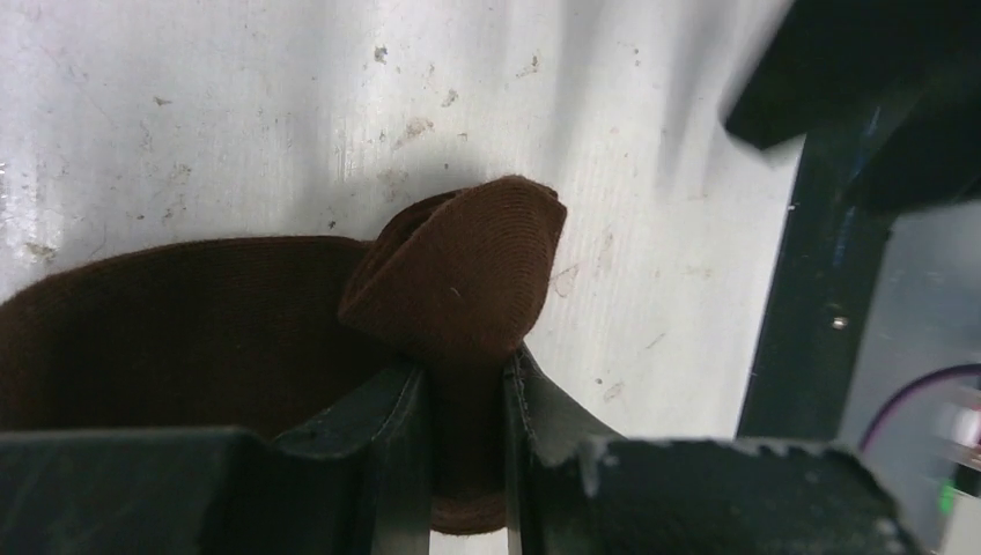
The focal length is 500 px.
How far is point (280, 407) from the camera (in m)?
0.125
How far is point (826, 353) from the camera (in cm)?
31.6
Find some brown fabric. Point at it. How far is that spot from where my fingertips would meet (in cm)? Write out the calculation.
Where the fingertips would meet: pixel (470, 341), depth ≈ 14.9 cm
Brown fabric: pixel (229, 330), depth ≈ 11.6 cm
Forward = object depth - fingertip depth = 11.6 - 14.9 = -3.3 cm
Right of the fingertips ≈ -5.5 cm
Down from the fingertips ≈ -0.6 cm
Distance = √(forward² + right² + down²) = √((-3.3)² + (-5.5)² + (-0.6)²) = 6.4 cm
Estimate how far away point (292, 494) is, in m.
0.034
